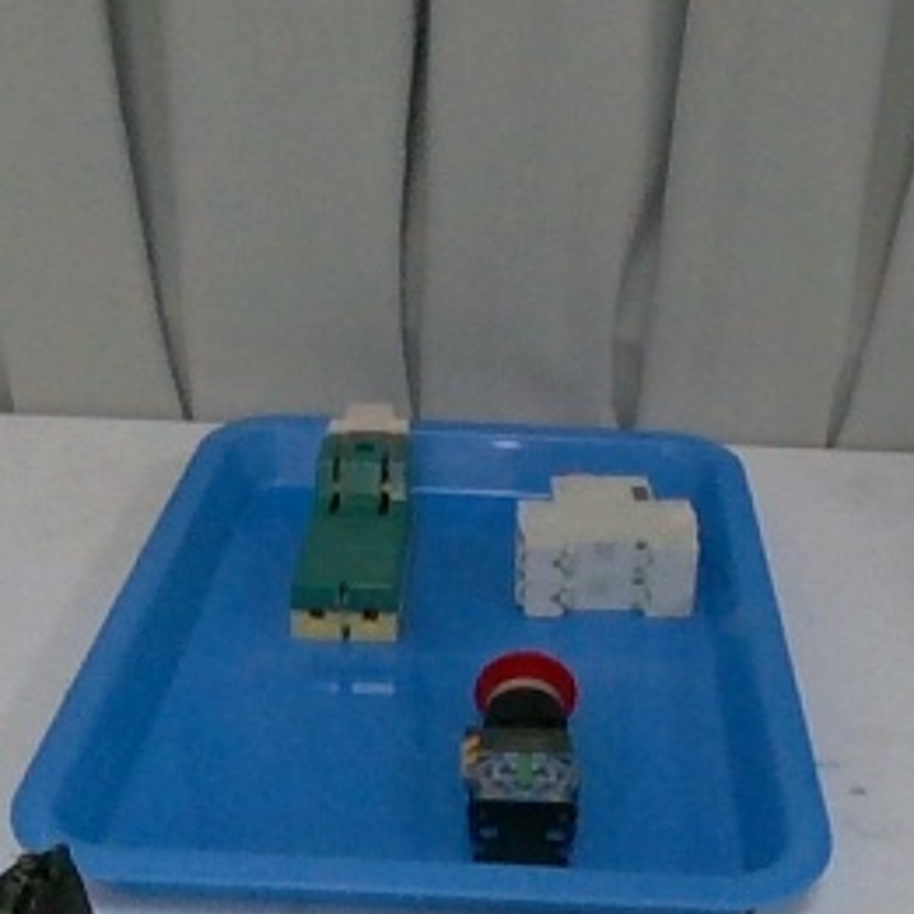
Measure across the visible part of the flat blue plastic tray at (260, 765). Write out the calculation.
True span: about 25.7 cm
Edges: (97, 643), (796, 691)
Span in pixels = sqrt((796 - 97)^2 + (691 - 643)^2) = 701 px
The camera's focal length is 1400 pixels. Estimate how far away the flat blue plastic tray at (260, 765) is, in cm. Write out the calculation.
Depth = focal length * true span / span in pixels = 1400 * 25.7 / 701 = 51.3 cm
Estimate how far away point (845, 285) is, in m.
0.685
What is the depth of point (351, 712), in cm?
53.7
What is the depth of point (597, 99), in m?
0.634
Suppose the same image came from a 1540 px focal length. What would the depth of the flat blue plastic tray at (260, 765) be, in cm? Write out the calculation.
Depth = focal length * true span / span in pixels = 1540 * 25.7 / 701 = 56.5 cm
